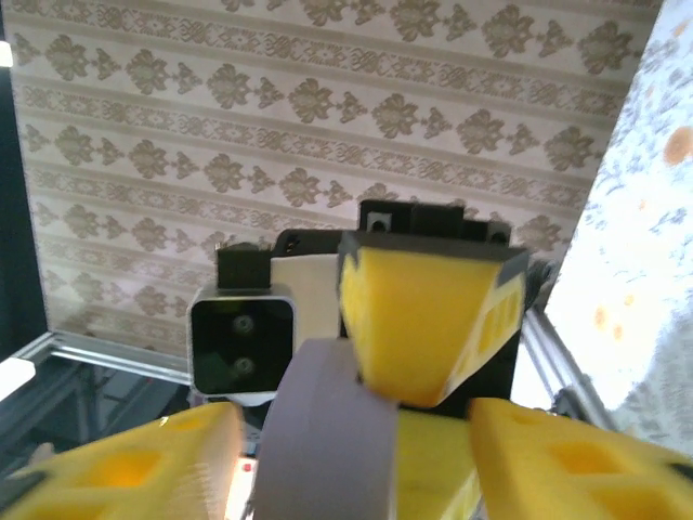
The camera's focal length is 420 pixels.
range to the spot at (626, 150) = 514 mm
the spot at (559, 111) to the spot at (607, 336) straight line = 345 mm
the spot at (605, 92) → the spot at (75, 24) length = 826 mm
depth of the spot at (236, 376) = 167 mm
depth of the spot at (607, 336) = 477 mm
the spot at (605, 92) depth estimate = 610 mm
